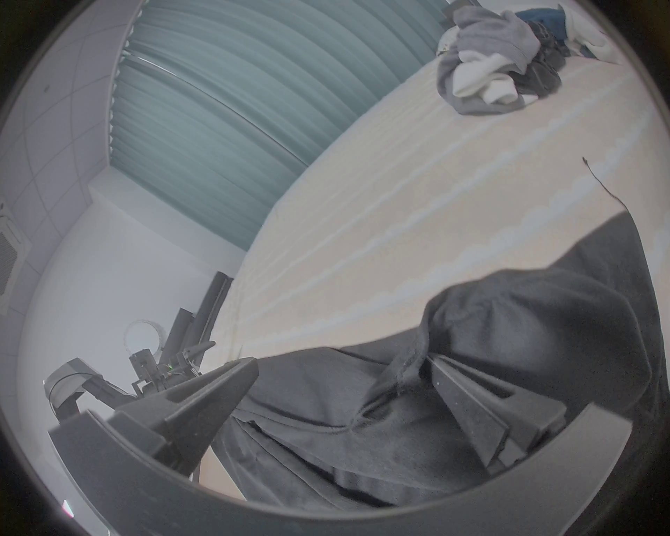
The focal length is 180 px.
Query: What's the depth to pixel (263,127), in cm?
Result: 120.5 centimetres.
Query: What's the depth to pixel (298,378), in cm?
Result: 17.8 centimetres.
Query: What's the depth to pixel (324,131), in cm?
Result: 121.5 centimetres.
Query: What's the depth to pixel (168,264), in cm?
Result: 178.5 centimetres.
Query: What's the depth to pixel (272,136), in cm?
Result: 126.4 centimetres.
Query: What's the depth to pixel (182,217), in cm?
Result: 189.1 centimetres.
